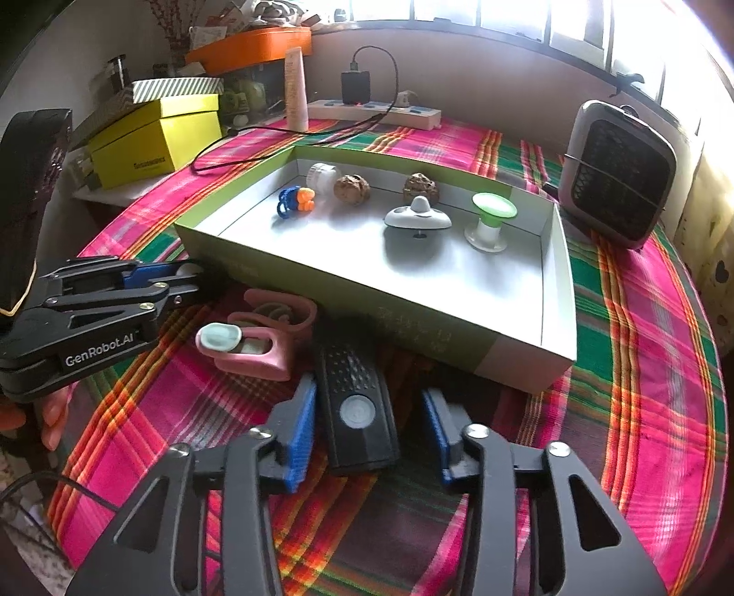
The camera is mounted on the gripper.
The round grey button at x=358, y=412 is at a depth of 10 centimeters.
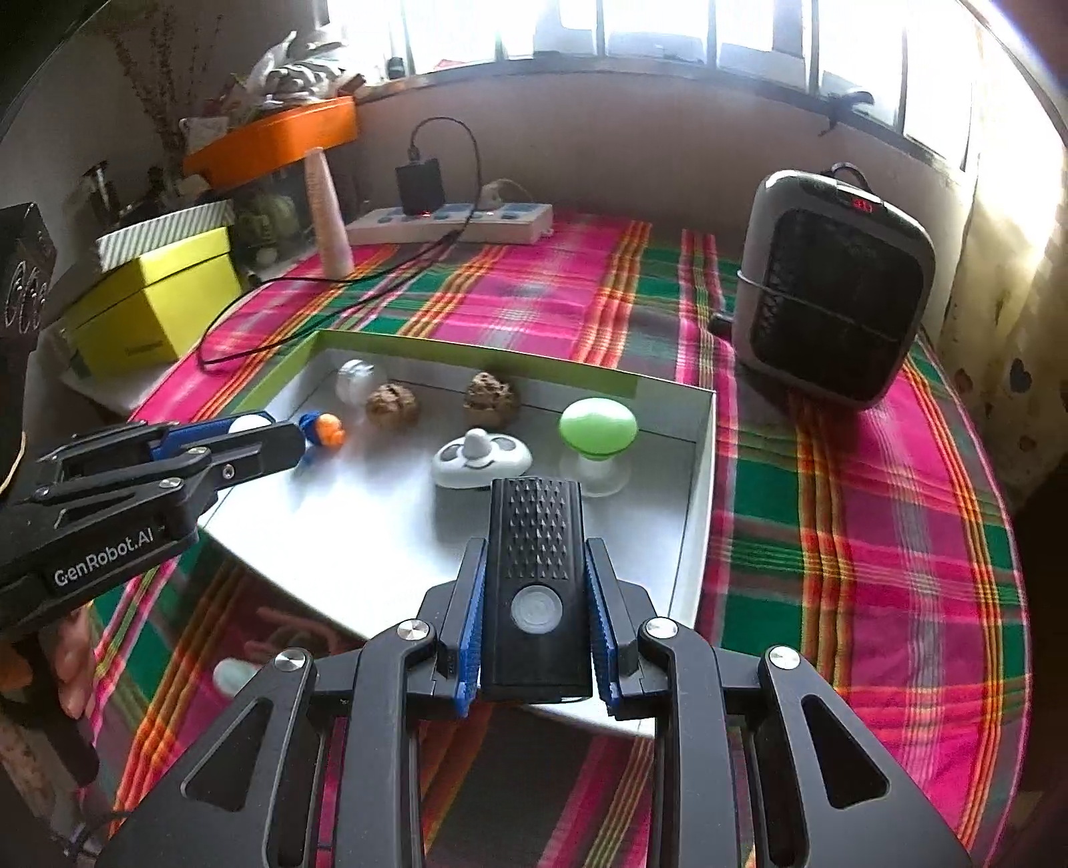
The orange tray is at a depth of 33 centimeters.
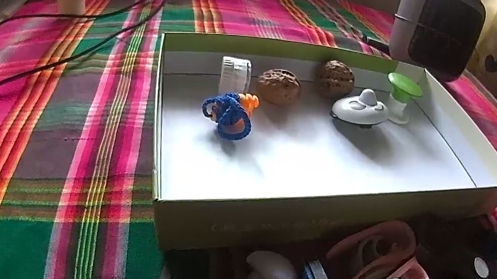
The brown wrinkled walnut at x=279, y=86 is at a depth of 19 centimeters.
